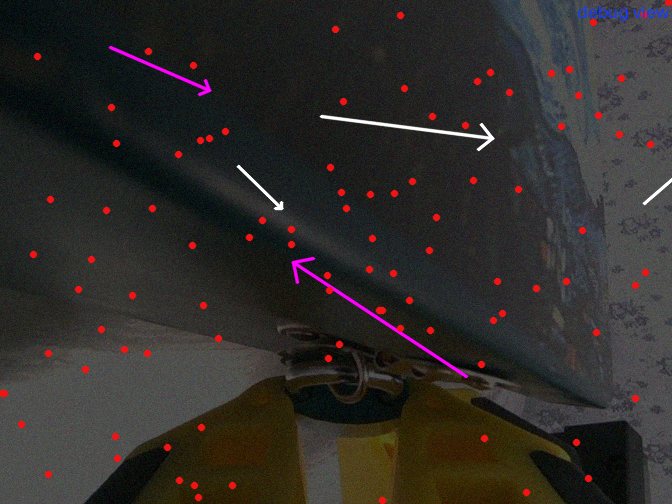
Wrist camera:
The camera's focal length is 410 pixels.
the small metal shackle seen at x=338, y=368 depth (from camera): 0.080 m.
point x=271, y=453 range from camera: 0.063 m.
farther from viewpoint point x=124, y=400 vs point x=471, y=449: Point x=124, y=400.
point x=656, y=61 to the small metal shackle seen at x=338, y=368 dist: 0.642 m.
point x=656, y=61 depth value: 0.509 m.
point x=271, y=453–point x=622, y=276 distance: 0.585 m.
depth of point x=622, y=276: 0.514 m.
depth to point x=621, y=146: 0.522 m.
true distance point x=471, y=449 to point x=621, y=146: 0.598 m.
